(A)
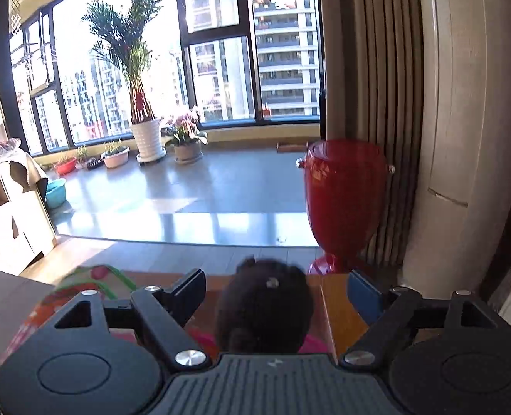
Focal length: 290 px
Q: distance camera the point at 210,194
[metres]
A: Around 1.93 metres.
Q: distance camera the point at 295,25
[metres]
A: The point at 295,25 sits about 2.21 metres away.
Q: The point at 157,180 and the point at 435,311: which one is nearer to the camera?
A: The point at 435,311 is nearer the lens.
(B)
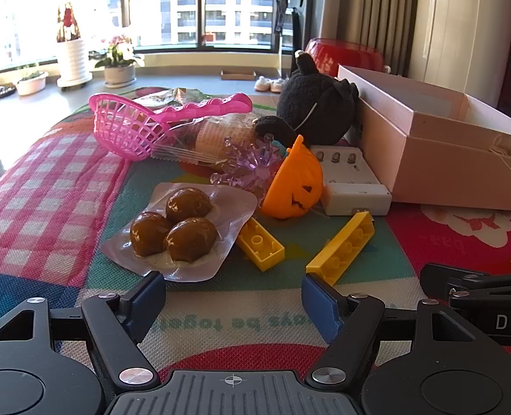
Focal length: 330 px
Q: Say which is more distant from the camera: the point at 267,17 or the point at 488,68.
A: The point at 267,17 is farther.
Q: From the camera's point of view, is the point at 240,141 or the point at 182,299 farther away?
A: the point at 240,141
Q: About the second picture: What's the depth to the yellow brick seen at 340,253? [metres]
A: It's 0.18 metres away.
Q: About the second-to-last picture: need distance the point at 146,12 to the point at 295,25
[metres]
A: About 1.47 metres, straight-line.
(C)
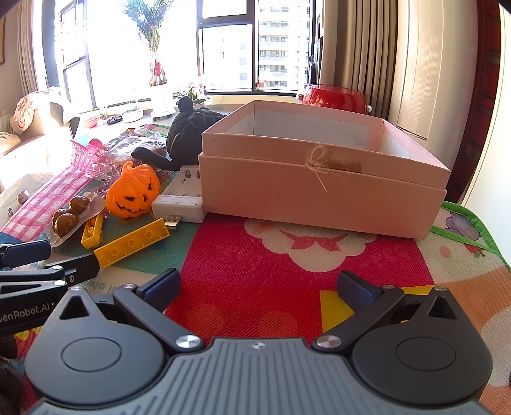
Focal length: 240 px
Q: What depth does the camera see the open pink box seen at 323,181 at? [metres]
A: Somewhere near 0.16 metres.
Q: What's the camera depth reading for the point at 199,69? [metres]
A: It's 2.41 metres away.
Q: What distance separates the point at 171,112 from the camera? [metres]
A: Close to 2.44 metres.
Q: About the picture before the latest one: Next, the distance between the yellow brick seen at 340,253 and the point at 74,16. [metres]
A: My estimate is 2.80 metres.
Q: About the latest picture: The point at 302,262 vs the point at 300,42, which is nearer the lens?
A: It looks like the point at 302,262 is nearer.
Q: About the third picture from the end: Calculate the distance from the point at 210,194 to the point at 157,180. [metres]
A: Around 0.64 metres.
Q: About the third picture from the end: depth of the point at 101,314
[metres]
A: The point at 101,314 sits about 0.07 metres away.
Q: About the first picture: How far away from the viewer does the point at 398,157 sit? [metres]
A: About 0.85 metres.
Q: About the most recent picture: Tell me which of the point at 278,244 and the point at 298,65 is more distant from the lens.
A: Farther: the point at 298,65
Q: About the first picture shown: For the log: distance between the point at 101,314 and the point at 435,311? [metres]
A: That's roughly 0.10 metres.
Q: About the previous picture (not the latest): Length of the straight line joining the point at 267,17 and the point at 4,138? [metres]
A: Just about 2.25 metres.
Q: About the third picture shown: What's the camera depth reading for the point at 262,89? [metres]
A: Maybe 2.49 metres.
